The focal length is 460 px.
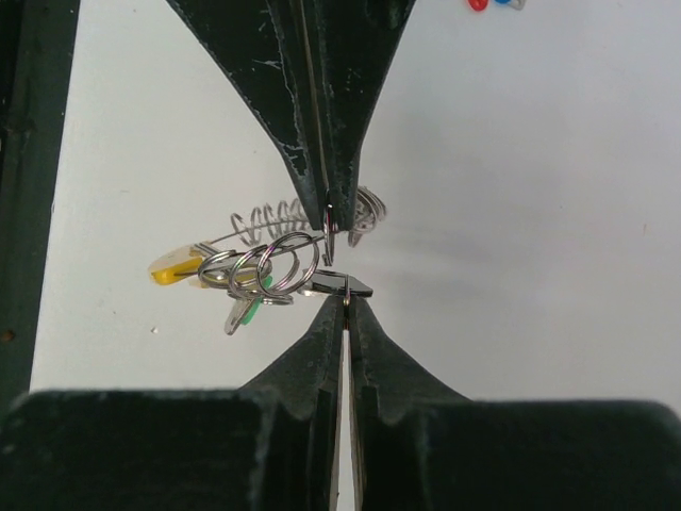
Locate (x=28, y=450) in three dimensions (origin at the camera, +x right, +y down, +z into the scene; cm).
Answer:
(-2.2, 1.4, 3.2)

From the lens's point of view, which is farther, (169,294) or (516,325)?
(516,325)

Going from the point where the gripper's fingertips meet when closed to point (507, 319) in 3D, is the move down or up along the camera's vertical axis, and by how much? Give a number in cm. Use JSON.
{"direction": "down", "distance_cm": 4.1}

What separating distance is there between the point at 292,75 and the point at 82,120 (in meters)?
0.264

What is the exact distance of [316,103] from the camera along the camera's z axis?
96 mm

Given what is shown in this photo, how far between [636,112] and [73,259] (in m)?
0.514

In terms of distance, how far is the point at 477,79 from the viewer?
1.272ft

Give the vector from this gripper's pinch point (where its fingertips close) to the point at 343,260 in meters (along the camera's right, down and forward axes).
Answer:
(0.001, -0.013, 0.208)

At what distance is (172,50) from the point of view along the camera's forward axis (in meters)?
0.309

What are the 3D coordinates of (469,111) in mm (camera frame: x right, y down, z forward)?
(110, -123, 387)

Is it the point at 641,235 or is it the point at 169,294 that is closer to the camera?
the point at 169,294

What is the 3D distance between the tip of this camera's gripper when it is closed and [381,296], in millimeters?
223

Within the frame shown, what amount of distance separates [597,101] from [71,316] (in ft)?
1.576

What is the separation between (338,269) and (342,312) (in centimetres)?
23.0

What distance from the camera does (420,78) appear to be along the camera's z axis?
0.370m

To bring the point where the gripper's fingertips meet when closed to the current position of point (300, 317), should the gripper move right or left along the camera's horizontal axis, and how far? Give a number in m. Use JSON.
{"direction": "left", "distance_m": 0.032}

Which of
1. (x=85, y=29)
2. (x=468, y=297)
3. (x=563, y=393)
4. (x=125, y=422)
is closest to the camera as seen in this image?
(x=125, y=422)

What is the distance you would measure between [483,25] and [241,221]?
0.266m

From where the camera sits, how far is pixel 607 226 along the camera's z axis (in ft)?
1.458

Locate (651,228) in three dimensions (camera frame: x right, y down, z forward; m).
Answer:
(0.323, -0.028, 0.464)

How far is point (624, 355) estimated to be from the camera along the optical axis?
461mm

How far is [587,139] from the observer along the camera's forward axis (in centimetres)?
43.0

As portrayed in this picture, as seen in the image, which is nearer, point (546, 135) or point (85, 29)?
point (85, 29)

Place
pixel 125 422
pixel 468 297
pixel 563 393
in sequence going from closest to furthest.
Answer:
pixel 125 422
pixel 468 297
pixel 563 393

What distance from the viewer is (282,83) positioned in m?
0.090

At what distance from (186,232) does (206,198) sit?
2.7 centimetres

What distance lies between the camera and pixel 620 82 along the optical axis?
0.440m
